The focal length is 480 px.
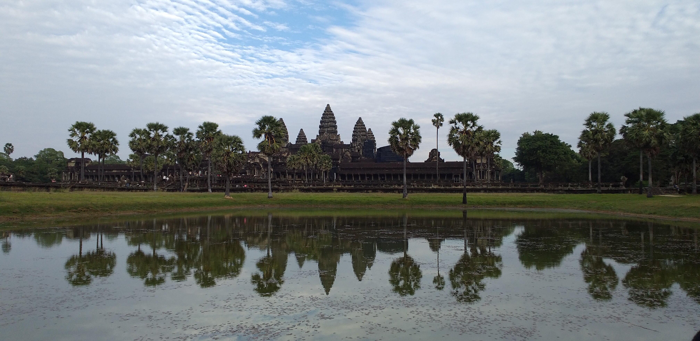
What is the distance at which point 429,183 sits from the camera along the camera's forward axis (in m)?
73.2

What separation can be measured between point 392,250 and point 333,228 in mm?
9046

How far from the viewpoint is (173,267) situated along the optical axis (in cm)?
1670

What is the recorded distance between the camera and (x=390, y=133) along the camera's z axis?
58.5m

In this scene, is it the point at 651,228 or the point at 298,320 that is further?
the point at 651,228

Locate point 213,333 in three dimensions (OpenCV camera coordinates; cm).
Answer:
(-281, 335, 975)

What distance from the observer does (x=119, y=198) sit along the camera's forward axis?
4394 cm

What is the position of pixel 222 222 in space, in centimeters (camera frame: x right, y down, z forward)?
(-927, 376, 3459)

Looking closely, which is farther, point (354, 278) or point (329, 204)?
point (329, 204)

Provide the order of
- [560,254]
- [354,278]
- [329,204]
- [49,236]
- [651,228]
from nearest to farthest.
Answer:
[354,278] < [560,254] < [49,236] < [651,228] < [329,204]

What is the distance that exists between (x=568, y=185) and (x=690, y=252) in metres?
48.9

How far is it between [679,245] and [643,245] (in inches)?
61.2

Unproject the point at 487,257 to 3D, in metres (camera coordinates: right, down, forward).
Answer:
(5.56, 3.50, 19.25)

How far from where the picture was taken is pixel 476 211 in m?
44.8

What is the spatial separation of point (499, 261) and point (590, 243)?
7.53 metres

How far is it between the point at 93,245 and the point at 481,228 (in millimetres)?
21922

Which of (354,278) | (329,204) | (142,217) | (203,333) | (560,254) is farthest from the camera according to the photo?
(329,204)

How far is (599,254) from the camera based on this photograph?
19.8 metres

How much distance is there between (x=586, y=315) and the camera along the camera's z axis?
437 inches

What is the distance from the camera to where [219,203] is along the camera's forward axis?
51125 mm

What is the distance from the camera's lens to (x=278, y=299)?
496 inches

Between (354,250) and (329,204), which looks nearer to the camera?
(354,250)

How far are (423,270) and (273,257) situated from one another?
6.31m
